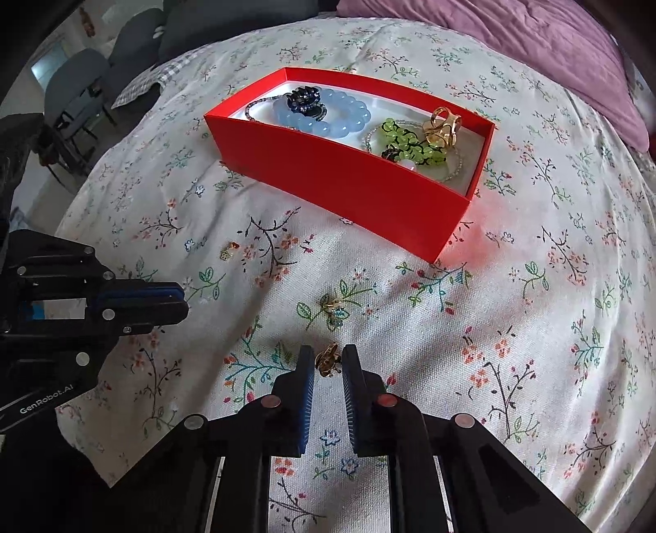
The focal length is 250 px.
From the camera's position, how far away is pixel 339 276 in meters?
0.14

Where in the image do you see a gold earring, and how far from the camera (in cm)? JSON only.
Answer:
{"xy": [328, 360], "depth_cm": 12.6}

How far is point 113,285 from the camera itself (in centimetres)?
9.7

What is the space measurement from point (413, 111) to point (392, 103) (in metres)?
0.02

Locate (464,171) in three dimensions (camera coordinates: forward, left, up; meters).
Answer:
(0.115, -0.075, 0.065)

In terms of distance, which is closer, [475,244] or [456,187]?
[456,187]

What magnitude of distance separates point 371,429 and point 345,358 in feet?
0.14

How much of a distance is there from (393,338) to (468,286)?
5.2 centimetres

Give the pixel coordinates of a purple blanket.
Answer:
(533, 49)

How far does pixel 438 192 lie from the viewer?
3.69 inches

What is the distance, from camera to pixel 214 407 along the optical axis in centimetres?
11.8

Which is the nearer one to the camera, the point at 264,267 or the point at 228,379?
the point at 228,379

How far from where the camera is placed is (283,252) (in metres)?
0.15

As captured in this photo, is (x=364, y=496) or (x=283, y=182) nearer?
(x=364, y=496)

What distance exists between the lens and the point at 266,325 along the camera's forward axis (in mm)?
134

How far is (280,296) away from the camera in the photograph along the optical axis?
0.14 m

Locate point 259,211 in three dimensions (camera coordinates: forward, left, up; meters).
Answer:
(0.160, 0.046, 0.051)

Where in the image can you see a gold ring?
[443, 122]

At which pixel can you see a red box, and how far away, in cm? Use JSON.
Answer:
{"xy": [352, 192], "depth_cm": 12.7}

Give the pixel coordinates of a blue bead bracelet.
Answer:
(328, 115)

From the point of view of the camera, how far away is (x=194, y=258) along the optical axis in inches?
6.12

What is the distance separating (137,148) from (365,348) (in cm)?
40.8
